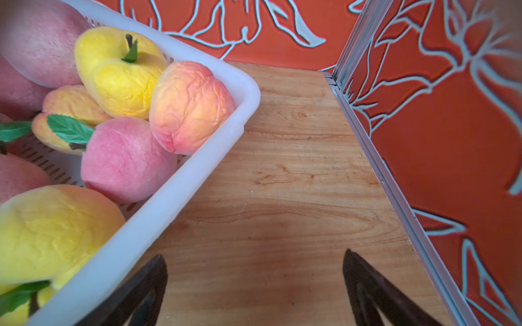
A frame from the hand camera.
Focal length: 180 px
**on the wrist cam picture how far up or down is the yellow-orange peach at (193, 102) from where the fingers aim
Use m. Number only. Positive means up.**
0.061

**Determine how far the end effector tips are from the basket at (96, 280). Use m. Number only.**
0.068

**Do you need to move left to be aligned with the yellow-orange peach at (193, 102)?**
yes

**Robot, how far forward along the approach axis is the yellow-orange peach at (193, 102) from your fingertips in m? Number only.**
0.081

